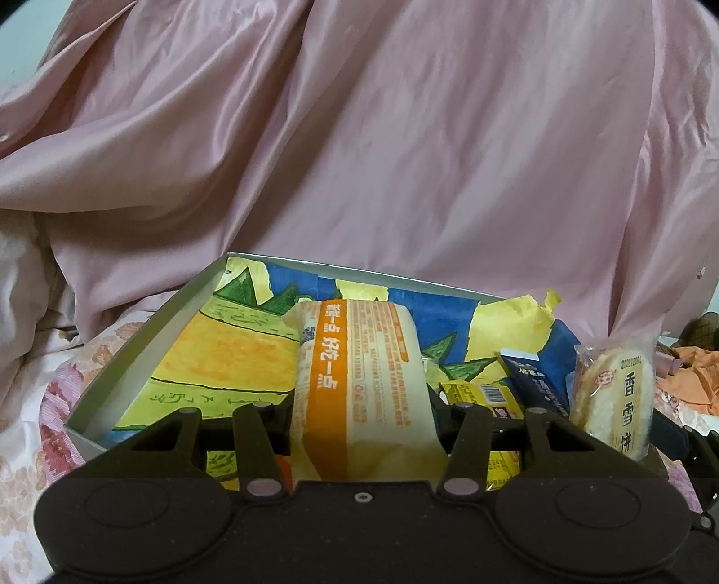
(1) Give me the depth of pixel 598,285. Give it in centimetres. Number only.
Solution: 47.1
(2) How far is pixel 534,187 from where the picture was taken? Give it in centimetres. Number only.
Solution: 35.7
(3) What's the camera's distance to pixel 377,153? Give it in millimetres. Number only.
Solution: 380
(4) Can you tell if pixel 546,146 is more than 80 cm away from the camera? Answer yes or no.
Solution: no
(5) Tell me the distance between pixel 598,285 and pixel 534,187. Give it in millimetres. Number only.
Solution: 248
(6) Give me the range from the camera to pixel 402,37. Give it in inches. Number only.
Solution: 12.7
